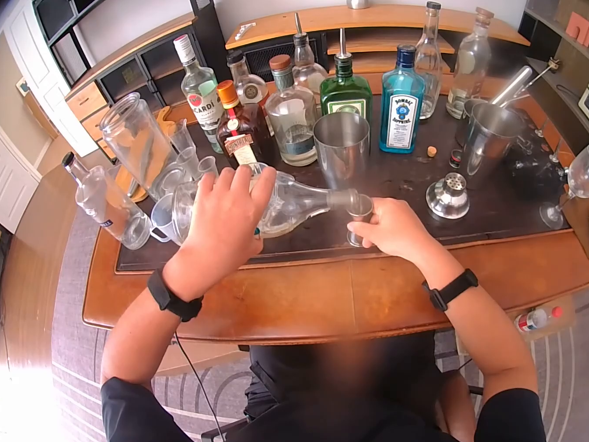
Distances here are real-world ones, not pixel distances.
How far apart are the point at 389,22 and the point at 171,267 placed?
1.50 meters

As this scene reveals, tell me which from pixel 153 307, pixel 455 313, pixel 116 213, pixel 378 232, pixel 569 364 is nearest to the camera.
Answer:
pixel 153 307

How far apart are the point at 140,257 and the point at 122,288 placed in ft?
0.28

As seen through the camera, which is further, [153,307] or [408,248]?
[408,248]

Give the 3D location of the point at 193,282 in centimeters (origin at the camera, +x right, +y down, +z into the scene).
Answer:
(-10.8, 6.1, 26.2)

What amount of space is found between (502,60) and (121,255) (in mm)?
2118

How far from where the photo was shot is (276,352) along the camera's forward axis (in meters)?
0.54

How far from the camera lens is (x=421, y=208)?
0.46 metres

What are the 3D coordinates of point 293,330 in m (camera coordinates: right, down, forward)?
(-0.006, 0.169, 0.397)

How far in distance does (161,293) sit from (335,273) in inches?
10.62

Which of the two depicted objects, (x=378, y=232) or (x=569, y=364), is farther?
(x=569, y=364)

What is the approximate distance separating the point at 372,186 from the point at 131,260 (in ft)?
1.86

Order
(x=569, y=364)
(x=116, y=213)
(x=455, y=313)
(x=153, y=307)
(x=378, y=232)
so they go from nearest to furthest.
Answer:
1. (x=153, y=307)
2. (x=455, y=313)
3. (x=378, y=232)
4. (x=116, y=213)
5. (x=569, y=364)

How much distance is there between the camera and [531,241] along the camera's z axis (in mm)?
363

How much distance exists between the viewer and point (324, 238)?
0.47 m

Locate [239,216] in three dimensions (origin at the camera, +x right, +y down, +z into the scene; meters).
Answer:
(-0.059, -0.005, 0.287)

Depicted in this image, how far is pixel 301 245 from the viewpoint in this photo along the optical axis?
46.7 centimetres

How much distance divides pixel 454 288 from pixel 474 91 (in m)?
0.48

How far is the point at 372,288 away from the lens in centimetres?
39.6

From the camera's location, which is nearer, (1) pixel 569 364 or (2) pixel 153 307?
(2) pixel 153 307

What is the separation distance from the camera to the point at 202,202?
11.22 inches

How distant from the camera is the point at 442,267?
301 millimetres

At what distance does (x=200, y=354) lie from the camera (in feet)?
2.74
